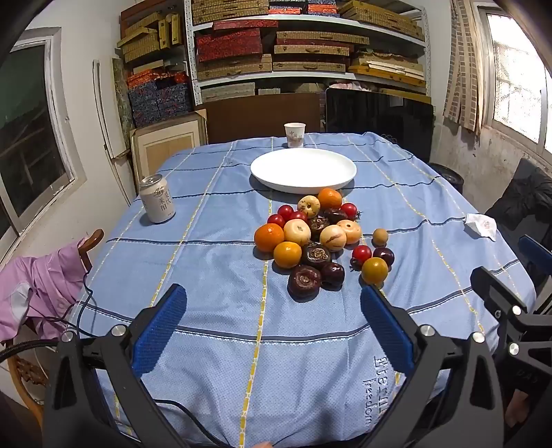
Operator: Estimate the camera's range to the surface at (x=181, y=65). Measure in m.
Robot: 1.451 m
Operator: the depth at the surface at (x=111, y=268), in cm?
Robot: 29.9 cm
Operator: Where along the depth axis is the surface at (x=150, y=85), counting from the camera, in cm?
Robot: 119.7 cm
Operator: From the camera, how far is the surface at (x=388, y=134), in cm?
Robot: 136.0 cm
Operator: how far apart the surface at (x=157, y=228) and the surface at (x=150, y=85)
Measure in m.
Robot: 1.575 m
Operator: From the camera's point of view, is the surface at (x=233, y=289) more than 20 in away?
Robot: no
